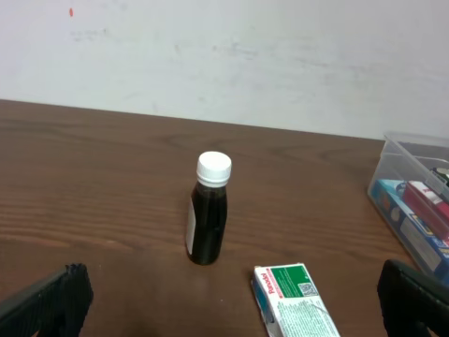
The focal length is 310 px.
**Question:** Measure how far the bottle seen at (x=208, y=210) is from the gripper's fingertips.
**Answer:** 18.2 cm

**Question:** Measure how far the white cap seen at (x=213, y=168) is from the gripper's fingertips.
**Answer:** 16.8 cm

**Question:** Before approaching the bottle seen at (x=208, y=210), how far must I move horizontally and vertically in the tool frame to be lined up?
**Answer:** left: 1.6 cm / down: 8.3 cm

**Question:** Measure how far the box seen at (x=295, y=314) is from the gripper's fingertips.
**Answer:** 17.6 cm

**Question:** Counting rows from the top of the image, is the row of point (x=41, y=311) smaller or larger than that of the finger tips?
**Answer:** larger

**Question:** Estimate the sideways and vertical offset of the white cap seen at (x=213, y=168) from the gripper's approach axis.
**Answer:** left: 1.1 cm / down: 4.2 cm

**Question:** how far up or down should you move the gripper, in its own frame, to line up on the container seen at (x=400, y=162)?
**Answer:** down: 9.5 cm

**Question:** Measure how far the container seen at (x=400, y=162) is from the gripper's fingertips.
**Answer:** 38.4 cm

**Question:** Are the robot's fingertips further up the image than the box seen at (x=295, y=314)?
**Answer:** yes

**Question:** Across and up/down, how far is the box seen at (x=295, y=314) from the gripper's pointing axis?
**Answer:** right: 5.5 cm / down: 13.8 cm

